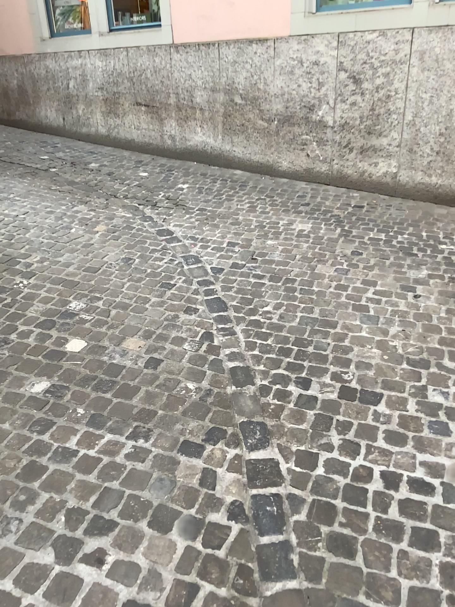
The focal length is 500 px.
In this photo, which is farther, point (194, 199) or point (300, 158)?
point (300, 158)

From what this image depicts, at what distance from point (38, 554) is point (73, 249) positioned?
2.32 metres

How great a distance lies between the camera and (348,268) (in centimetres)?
323

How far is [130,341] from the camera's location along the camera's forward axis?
2.54 metres

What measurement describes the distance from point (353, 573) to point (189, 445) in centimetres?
73

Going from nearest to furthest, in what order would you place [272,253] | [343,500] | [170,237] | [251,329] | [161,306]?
1. [343,500]
2. [251,329]
3. [161,306]
4. [272,253]
5. [170,237]

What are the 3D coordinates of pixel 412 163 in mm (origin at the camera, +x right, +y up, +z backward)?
(1590, 1139, -4301)

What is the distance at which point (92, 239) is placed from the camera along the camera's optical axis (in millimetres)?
3662

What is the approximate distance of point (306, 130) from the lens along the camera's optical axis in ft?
15.7

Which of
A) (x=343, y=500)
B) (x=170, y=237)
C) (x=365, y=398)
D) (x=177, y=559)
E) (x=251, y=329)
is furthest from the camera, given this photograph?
(x=170, y=237)

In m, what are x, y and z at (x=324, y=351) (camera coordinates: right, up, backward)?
(0.48, -0.26, -2.44)

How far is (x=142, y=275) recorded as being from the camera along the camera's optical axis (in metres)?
3.19

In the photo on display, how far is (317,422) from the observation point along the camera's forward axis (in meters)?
2.02

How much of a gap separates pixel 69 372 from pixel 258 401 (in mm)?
888

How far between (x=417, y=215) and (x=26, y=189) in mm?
3437

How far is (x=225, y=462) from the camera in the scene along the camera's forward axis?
6.08 ft

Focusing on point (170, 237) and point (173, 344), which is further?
point (170, 237)

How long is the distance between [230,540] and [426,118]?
12.3ft

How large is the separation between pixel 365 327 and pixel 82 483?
1.56 m

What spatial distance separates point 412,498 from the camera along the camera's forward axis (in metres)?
1.67

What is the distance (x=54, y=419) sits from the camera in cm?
205

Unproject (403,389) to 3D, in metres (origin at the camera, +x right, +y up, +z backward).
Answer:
(0.76, -0.39, -2.16)

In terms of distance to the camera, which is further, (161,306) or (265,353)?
(161,306)
